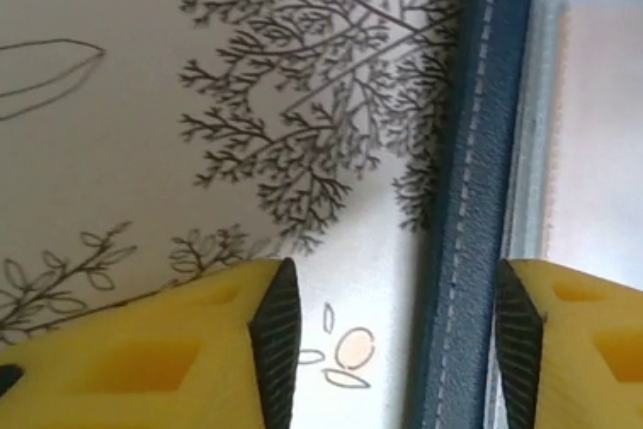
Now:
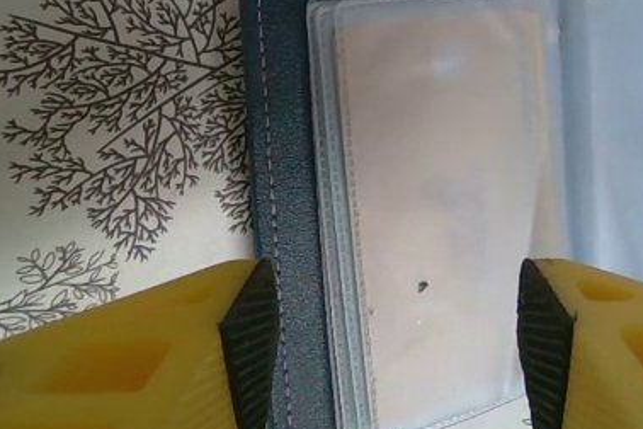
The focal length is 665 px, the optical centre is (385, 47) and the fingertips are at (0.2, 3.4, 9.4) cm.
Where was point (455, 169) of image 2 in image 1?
[642, 185]
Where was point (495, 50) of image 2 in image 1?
out of view
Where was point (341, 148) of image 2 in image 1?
[546, 147]
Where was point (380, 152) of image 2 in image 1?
[582, 156]
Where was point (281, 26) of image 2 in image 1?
out of view
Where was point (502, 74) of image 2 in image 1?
out of view
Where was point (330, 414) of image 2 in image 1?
out of view
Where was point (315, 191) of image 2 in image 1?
[506, 193]
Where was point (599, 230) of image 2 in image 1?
out of view
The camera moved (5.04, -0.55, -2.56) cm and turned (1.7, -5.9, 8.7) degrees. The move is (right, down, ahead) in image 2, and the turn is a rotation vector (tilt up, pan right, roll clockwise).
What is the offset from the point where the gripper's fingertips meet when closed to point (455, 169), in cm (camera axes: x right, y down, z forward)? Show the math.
In image 1: (642, 185)
Lens distortion: small
Corrected for the turn = (642, 185) rotated by (-1.7, 5.9, -8.7) degrees = (747, 165)
Disparity in x = 747 − 455 = 292 px
Pixels from centre = 747 − 385 = 362 px
Depth = (focal length × move right − pixels from centre × move ahead) / disparity = (665 × 5.04 − 362 × (-2.56)) / 292 = (3351.6 − (-926.72)) / 292 = 4278.32 / 292 = 14.7 cm
Right of the camera = (x − centre x) × depth / focal length = (455 − 385) × 14.7 / 665 = 1.5 cm
Down from the camera = (y − centre y) × depth / focal length = (169 − 47) × 14.7 / 665 = 2.7 cm
Offset = (right, down, depth) − fingertips = (1.5, 2.7, 14.7) − (0.2, 3.4, 9.4) = (1.3, -0.7, 5.3) cm
Would closing now pinch that exact spot? no
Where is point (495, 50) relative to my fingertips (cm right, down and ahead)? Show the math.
In image 1: out of view, so can't triangulate
Depth ≈ 15.4 cm
Right of the camera = (x − centre x) × depth / focal length = (495 − 385) × 15.4 / 665 = 2.5 cm
Down from the camera = (y − centre y) × depth / focal length = (50 − 47) × 15.4 / 665 = 0.1 cm
Offset = (right, down, depth) − fingertips = (2.5, 0.1, 15.4) − (0.2, 3.4, 9.4) = (2.3, -3.3, 6.0) cm
Would closing now pinch that exact spot? no
